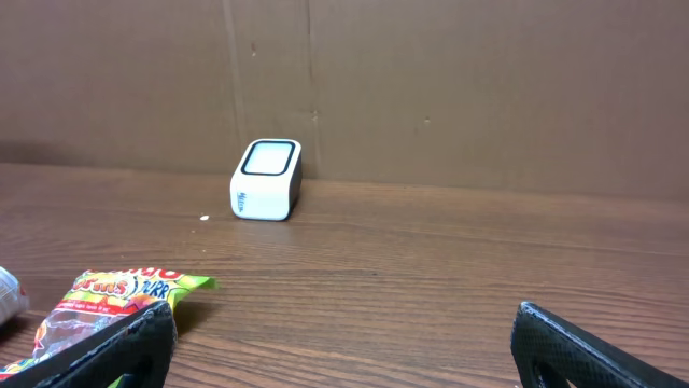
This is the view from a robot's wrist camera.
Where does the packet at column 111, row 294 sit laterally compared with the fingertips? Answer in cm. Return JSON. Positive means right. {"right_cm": -20.7}
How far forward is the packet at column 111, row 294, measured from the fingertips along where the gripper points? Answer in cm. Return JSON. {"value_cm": 17.1}
